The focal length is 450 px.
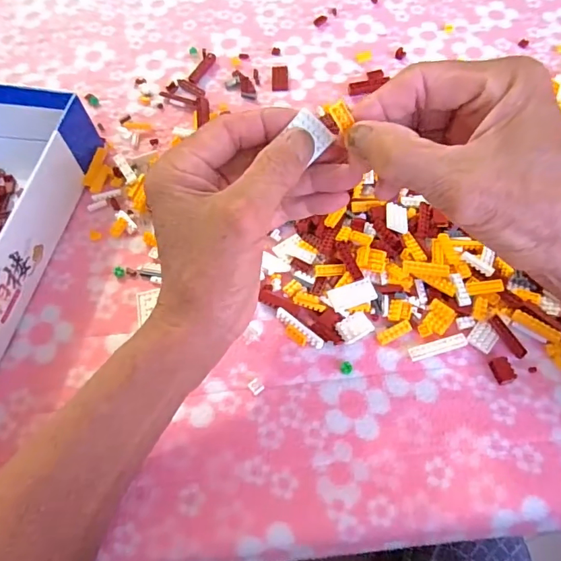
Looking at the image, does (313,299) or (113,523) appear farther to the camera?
(313,299)

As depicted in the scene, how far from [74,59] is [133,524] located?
1.490ft

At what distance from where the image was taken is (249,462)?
280mm

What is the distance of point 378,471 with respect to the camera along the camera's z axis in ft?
0.895

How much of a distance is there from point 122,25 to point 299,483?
513 millimetres

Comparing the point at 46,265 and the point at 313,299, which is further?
the point at 46,265

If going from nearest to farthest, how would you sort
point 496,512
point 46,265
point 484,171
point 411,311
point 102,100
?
1. point 484,171
2. point 496,512
3. point 411,311
4. point 46,265
5. point 102,100

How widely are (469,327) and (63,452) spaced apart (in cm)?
25.4

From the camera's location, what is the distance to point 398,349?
309mm

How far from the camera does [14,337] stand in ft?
1.090

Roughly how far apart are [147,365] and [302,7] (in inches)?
17.89

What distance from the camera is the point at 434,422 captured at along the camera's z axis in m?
0.283

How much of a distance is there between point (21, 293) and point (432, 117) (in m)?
0.301

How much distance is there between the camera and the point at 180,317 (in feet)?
0.744

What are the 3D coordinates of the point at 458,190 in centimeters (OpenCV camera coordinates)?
(7.7, -3.9, 19.2)

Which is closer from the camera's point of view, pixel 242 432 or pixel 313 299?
pixel 242 432

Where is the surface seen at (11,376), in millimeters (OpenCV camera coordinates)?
(-184, 66, 319)

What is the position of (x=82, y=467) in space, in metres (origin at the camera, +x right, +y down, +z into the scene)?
(-0.096, 0.091, 0.228)

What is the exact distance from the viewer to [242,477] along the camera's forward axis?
0.907 ft

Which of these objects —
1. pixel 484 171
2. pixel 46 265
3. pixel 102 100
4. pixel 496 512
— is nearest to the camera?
pixel 484 171

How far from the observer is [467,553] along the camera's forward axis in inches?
17.07

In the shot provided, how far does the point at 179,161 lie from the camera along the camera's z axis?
235 mm

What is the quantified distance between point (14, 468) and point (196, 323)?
0.367ft
